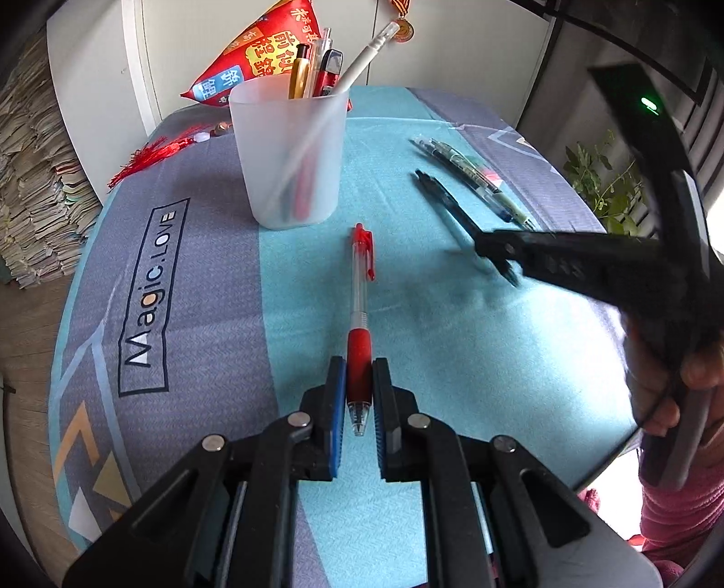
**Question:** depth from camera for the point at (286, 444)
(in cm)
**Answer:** roughly 6.7 centimetres

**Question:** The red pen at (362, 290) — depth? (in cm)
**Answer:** roughly 15.5 centimetres

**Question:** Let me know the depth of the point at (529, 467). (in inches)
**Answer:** roughly 2.1 inches

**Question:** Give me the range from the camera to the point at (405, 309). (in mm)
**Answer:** roughly 163 millimetres

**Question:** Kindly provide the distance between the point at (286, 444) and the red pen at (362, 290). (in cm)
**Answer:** roughly 10.0 centimetres

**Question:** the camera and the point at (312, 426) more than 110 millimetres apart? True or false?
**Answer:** false

